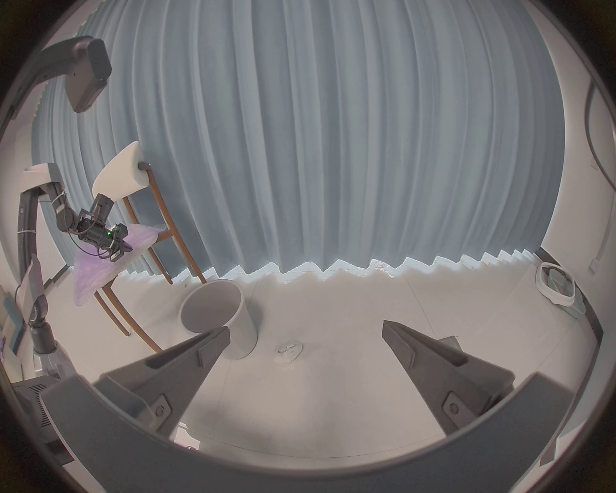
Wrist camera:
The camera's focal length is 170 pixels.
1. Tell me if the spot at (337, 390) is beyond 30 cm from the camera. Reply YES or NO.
YES
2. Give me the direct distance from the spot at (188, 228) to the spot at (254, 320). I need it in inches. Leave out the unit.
21.0
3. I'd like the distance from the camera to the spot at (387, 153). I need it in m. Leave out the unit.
0.544
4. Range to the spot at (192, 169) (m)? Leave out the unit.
0.601
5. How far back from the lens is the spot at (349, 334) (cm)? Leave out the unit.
56.6
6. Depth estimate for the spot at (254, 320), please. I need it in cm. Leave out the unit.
65.7
